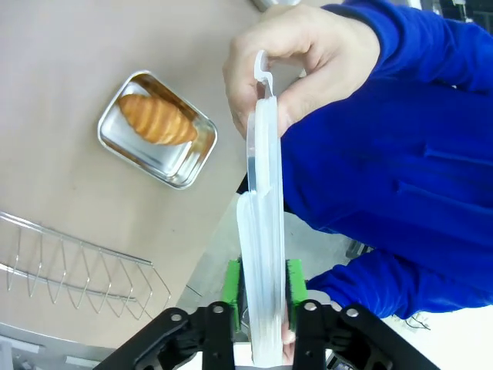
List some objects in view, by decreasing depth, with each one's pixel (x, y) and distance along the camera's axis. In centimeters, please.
1. metal tray: [178, 167]; 49.6 cm
2. croissant: [157, 120]; 40.4 cm
3. metal wire rack: [35, 254]; 35.3 cm

